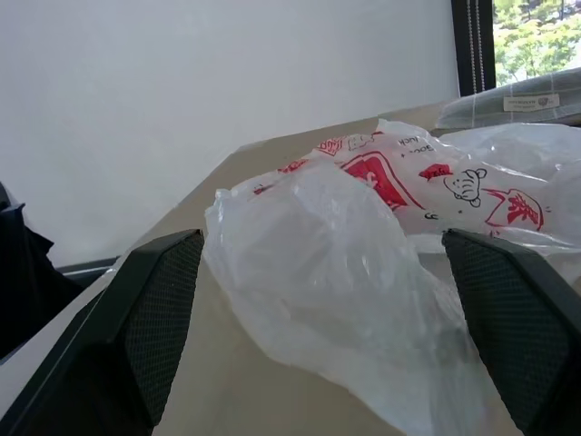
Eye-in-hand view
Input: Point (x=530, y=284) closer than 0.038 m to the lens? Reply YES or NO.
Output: NO
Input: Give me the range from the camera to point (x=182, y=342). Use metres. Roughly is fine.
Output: 0.08 m
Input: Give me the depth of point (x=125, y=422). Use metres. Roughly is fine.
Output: 0.06 m
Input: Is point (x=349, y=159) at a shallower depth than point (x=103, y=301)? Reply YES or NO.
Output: NO
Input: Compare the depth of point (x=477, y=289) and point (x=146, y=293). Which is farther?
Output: Point (x=477, y=289)
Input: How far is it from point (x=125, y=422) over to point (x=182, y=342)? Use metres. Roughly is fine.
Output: 0.02 m
